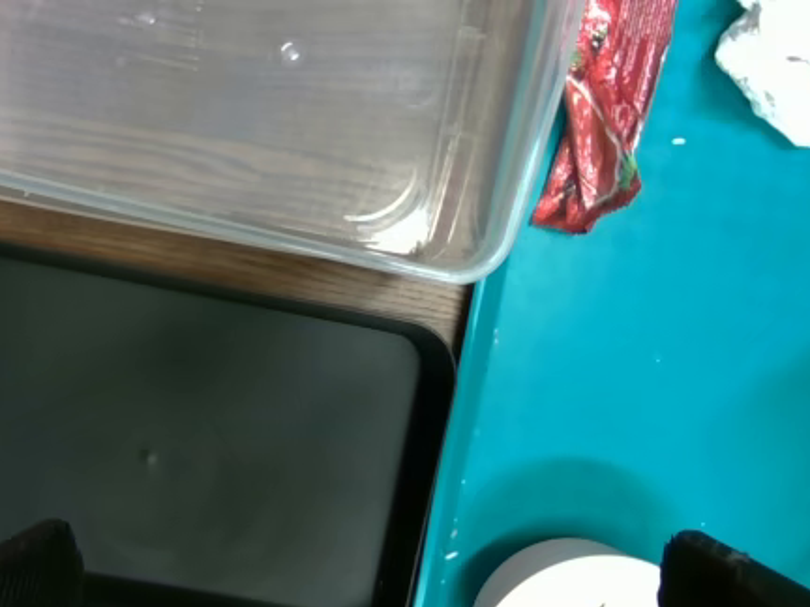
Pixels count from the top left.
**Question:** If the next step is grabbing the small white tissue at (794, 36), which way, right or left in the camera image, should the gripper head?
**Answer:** right

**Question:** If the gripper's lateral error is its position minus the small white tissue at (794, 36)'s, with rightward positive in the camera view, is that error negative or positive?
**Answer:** negative

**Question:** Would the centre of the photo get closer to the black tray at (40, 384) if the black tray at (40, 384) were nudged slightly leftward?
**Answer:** no

